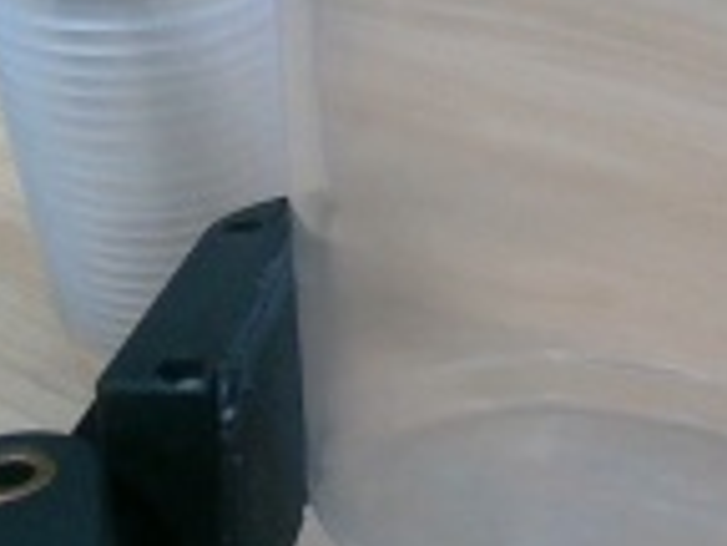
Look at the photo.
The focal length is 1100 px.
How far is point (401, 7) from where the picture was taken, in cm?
approx. 6.9 cm
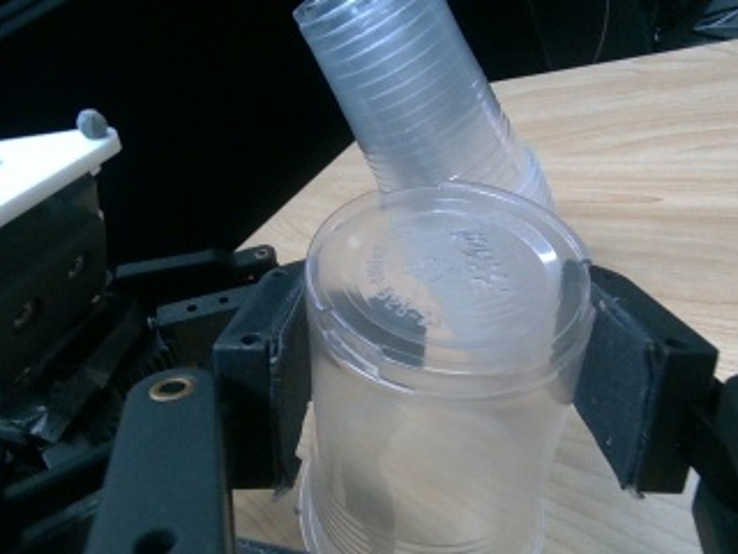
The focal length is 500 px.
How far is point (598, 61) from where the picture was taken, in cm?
approx. 140.1 cm
